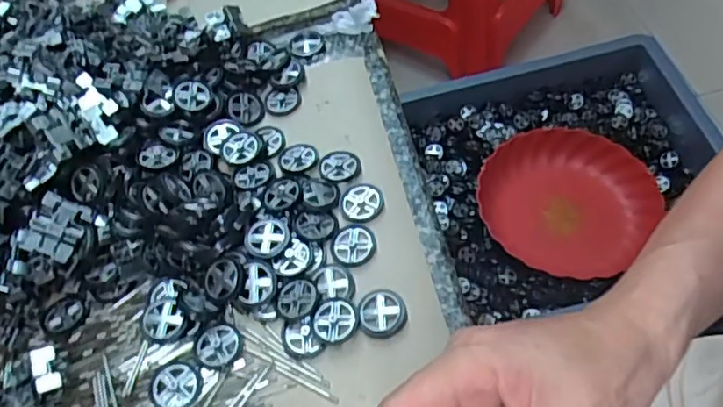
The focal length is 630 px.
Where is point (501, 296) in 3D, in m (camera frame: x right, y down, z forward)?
(0.179, 0.120, 0.808)

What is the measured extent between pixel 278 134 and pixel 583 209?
0.579 meters

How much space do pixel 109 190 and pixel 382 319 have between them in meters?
0.193

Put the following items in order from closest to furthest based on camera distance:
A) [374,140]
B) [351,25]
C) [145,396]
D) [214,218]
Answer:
[145,396], [214,218], [374,140], [351,25]

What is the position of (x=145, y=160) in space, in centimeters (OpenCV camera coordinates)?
(-14.3, -2.8, 41.8)

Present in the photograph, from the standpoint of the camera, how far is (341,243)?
38.4 cm

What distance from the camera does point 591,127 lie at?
3.072ft

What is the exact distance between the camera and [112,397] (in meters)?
0.348

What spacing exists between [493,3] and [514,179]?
0.570 meters

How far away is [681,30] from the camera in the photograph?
1615 mm

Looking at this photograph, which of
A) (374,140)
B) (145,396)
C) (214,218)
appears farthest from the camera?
(374,140)

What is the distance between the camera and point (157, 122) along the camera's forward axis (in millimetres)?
433

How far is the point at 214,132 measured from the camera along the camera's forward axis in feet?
1.439

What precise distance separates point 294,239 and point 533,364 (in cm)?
18.7

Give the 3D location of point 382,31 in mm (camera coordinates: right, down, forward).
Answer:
(46, -369, 1347)

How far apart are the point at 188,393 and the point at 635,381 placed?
0.226 m

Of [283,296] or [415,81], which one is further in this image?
[415,81]

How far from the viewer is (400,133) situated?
1.420ft

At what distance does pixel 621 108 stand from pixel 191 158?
71.9 centimetres

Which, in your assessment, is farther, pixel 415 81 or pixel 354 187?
pixel 415 81

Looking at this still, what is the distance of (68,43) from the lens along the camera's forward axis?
0.454m

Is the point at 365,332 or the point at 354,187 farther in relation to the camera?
the point at 354,187

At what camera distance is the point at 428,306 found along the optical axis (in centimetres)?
35.5
